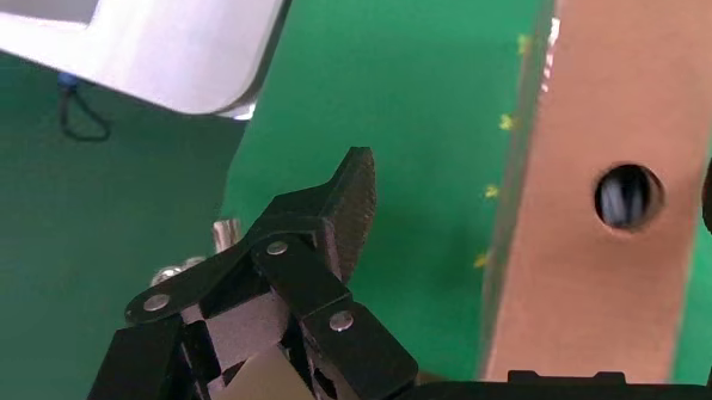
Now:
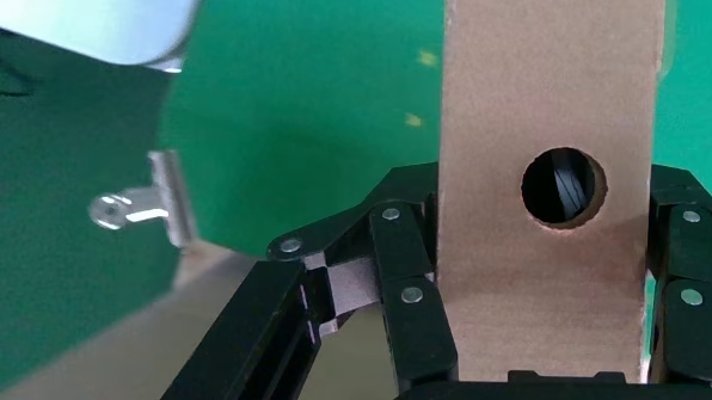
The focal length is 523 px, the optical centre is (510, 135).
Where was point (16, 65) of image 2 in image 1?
[96, 108]
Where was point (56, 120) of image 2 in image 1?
[128, 161]
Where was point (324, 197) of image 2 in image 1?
[391, 275]
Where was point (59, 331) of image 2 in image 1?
hidden
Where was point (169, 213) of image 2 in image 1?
hidden
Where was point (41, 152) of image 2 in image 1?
[112, 192]
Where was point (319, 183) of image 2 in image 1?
[387, 259]
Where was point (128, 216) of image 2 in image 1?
hidden
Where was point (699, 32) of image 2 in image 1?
out of view
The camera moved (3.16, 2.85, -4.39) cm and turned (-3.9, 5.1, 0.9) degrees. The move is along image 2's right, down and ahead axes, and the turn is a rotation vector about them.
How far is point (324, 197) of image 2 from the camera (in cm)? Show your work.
Same point in image 1: (391, 275)
Lens distortion: small
Without the rotation = (391, 275) rotated by (3.9, -5.1, -0.9) degrees = (345, 243)
Shift in y = 243 − 197 = 46 px
Pixels from centre = 243 − 135 = 108 px
Depth = (focal length × move down − pixels from centre × move ahead) ÷ shift = (523 × 2.85 − 108 × (-4.39)) ÷ 46 = (1490.55 − (-474.12)) ÷ 46 = 1964.67 ÷ 46 = 42.7 cm
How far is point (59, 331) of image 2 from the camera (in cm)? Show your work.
Same point in image 1: hidden, so can't triangulate
Depth ≈ 104.5 cm
